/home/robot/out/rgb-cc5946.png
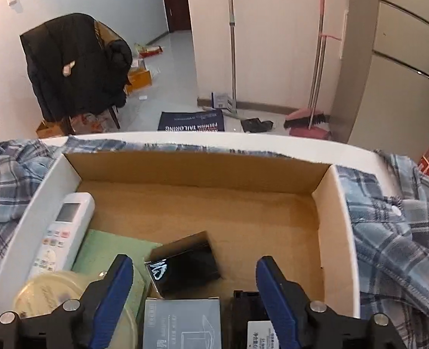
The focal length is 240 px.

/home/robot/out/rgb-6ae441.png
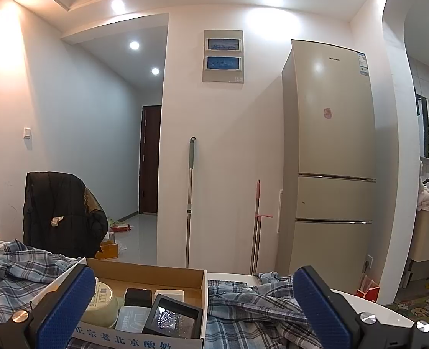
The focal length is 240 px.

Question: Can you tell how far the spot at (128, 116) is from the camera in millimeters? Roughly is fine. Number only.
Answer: 3935

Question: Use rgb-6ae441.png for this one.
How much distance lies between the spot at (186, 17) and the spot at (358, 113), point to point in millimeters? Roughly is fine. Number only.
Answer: 1592

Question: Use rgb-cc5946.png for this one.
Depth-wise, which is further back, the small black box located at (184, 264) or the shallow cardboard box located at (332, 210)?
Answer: shallow cardboard box

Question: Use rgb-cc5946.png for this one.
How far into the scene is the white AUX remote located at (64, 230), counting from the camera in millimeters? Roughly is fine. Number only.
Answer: 157

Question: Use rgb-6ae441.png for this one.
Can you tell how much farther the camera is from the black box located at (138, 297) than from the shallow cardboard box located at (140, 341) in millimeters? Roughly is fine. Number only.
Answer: 93

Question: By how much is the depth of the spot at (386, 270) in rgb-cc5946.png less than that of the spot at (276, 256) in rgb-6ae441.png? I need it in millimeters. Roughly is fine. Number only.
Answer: 1569

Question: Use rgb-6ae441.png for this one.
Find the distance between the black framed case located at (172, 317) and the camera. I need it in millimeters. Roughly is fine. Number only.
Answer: 267

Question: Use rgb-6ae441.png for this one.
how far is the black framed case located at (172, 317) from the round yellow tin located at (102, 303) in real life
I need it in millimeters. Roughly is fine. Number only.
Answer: 95

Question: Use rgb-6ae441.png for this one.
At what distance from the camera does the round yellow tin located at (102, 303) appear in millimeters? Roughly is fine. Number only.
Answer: 232

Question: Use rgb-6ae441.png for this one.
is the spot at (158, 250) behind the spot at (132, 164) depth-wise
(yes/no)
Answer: No.

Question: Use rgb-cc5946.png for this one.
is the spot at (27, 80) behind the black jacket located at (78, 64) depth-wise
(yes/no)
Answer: Yes.

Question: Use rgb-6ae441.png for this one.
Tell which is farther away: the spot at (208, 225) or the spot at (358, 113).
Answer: spot at (208, 225)

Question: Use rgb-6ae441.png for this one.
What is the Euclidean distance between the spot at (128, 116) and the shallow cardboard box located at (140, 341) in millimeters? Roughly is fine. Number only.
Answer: 4180

